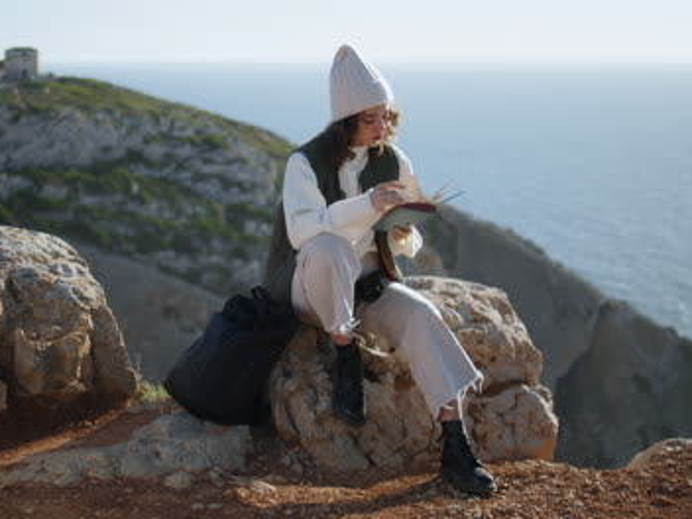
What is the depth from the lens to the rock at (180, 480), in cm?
524.2
